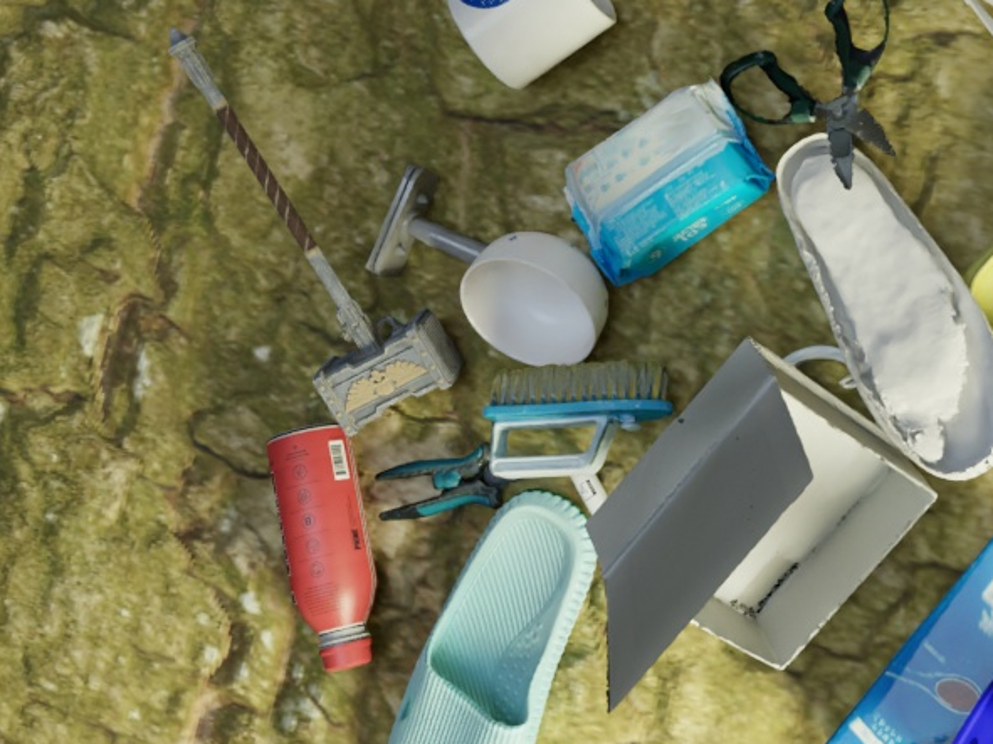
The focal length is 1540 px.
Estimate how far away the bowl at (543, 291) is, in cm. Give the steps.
Edge pixels: (459, 299), (608, 299)
Real size ≈ 10.7 cm
Size in pixels = 608 − 459 = 149 px
Depth = focal length × real size / size in pixels = 1540 × 10.7 / 149 = 110.6 cm
